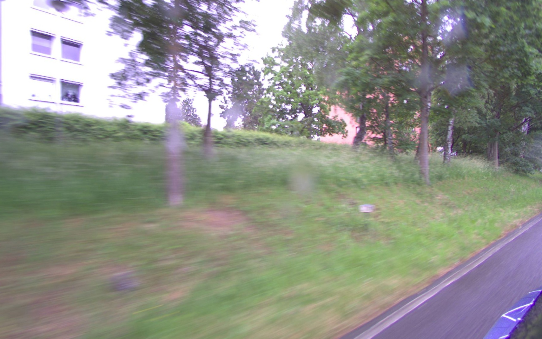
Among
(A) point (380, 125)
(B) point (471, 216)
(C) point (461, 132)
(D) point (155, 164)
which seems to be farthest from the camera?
(C) point (461, 132)

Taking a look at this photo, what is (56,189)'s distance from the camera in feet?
15.1

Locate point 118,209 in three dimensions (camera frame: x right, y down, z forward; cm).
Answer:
(-235, 60, 479)

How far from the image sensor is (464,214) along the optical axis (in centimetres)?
851

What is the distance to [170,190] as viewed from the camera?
530cm

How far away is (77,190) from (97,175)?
0.70m

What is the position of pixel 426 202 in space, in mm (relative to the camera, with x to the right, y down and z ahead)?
(4914, 1009, 10216)

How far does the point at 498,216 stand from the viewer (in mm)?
8301

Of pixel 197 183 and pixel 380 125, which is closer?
pixel 197 183

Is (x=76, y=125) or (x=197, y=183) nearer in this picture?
(x=197, y=183)

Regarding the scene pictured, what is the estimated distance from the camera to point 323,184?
8.59m

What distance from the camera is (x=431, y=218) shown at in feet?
28.3

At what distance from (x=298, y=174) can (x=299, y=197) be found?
0.84 meters

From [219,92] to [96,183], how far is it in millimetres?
5177

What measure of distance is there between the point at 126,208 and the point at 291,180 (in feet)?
13.9

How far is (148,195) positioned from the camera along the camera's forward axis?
502cm

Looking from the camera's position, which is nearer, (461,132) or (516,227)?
(516,227)

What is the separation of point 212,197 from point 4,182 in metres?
3.35

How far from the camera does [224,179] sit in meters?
6.93

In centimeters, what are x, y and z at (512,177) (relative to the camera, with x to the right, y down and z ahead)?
(1618, 50, 2178)

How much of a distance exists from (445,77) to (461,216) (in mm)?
4867

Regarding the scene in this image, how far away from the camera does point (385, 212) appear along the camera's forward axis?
8.08 meters

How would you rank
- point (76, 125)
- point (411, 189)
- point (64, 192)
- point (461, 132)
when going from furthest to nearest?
point (461, 132) → point (76, 125) → point (411, 189) → point (64, 192)
